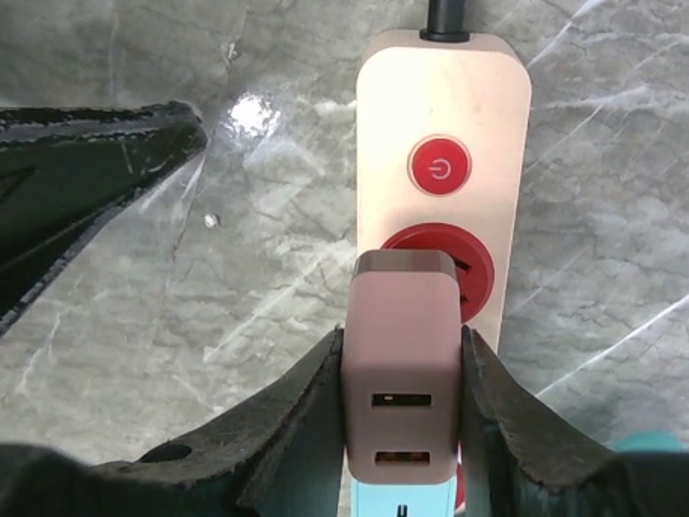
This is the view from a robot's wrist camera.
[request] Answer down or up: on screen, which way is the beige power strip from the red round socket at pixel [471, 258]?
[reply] up
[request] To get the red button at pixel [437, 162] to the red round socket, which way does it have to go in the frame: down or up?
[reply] down
